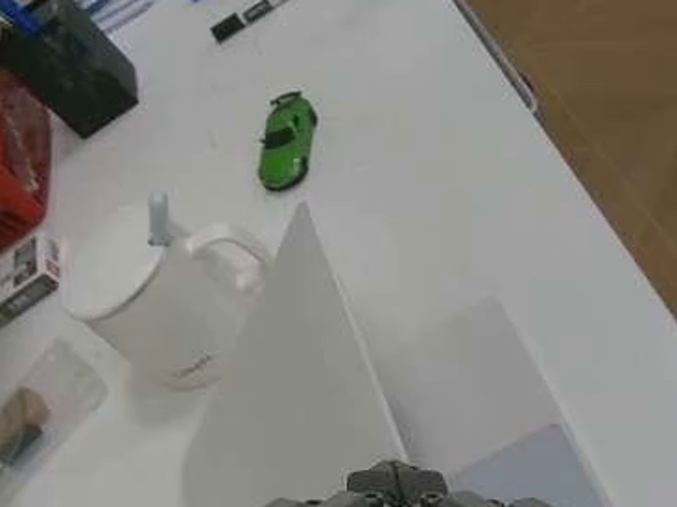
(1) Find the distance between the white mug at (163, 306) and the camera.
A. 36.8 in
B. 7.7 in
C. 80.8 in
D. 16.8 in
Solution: D
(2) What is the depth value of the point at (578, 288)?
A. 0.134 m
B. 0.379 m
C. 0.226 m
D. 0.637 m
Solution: B
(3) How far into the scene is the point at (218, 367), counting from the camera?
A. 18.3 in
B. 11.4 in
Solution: A
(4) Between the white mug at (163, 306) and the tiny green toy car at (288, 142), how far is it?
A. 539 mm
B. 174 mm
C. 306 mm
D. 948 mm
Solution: B
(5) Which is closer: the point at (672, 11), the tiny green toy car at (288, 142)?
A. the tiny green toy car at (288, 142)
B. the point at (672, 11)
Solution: A
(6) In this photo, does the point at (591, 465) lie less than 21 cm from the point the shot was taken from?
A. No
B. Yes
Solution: A
